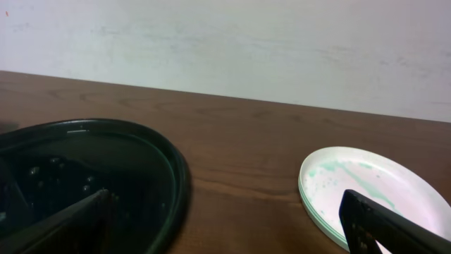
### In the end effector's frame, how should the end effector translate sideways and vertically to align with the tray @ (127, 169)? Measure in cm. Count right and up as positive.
(-14.7, -13.2)

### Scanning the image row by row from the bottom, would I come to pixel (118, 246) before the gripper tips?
yes

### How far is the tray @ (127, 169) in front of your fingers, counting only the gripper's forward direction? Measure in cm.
21.4

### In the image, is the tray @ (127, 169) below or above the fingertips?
above

